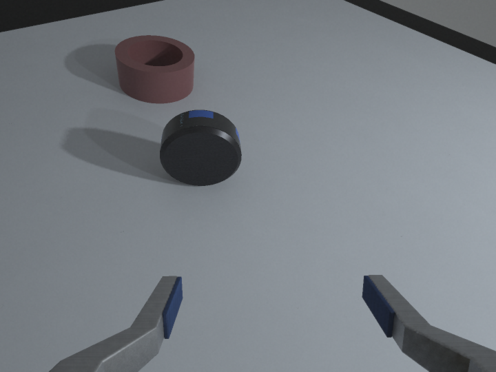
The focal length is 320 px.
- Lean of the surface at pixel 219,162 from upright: 0 deg
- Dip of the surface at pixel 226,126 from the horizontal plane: 34 deg
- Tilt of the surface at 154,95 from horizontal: 90 deg
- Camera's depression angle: 47 deg
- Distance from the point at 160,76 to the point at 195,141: 17 cm
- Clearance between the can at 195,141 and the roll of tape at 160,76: 13 cm
